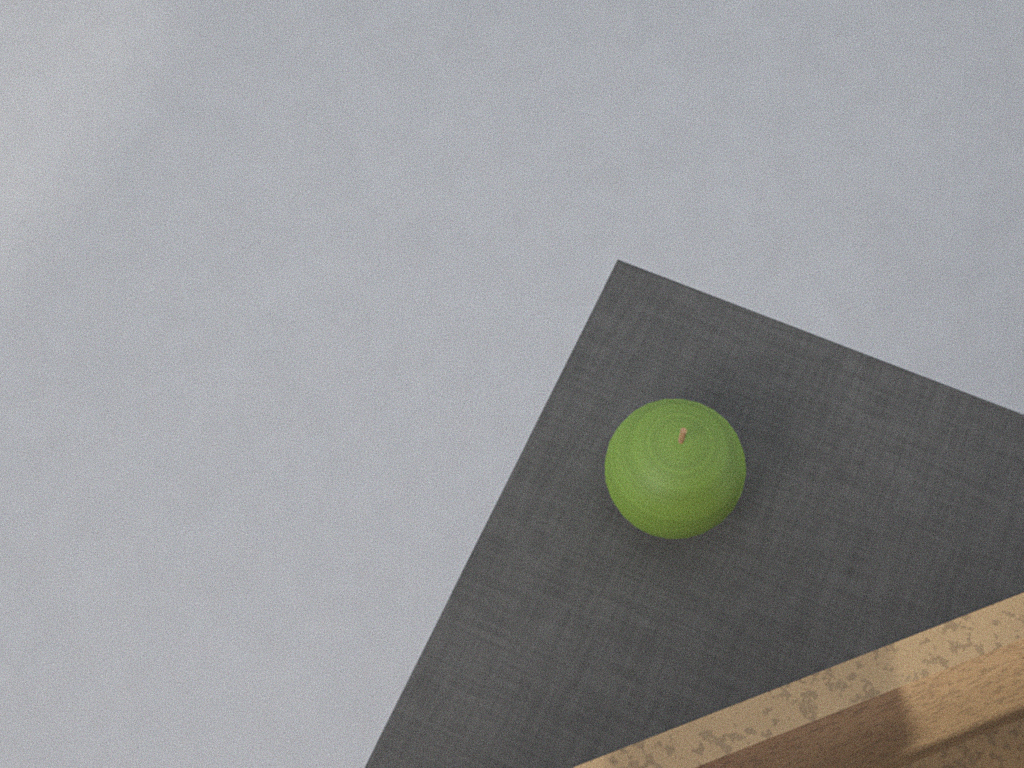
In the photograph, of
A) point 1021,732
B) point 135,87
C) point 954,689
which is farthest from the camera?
point 135,87

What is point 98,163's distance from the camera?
1615 millimetres

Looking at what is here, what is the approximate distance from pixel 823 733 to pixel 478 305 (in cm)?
106.6

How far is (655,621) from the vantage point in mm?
663

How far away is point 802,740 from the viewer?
49.3 cm

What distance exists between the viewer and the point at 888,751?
581 mm

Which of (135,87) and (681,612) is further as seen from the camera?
(135,87)

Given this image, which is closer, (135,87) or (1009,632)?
(1009,632)

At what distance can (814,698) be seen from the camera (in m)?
0.474

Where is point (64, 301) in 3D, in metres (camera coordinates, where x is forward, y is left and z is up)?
(1.539, 0.444, 0.082)

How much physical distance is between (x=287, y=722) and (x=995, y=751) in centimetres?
82.5

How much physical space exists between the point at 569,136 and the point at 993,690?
3.767 feet

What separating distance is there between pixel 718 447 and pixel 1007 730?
6.53 inches

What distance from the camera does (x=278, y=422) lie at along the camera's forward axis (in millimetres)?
1478

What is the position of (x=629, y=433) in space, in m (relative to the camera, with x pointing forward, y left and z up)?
(0.651, -0.049, -0.021)

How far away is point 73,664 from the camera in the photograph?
1369mm

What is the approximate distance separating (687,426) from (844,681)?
0.186 meters

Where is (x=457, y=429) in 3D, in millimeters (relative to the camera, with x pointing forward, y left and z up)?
(1475, 52, -43)

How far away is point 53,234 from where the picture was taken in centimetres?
157.5

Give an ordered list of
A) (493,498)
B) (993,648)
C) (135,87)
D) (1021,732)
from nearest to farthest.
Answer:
(993,648) → (1021,732) → (493,498) → (135,87)

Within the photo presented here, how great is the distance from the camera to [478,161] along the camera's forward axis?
1.617m

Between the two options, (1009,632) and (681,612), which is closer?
(1009,632)

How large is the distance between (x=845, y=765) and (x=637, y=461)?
14.8 cm
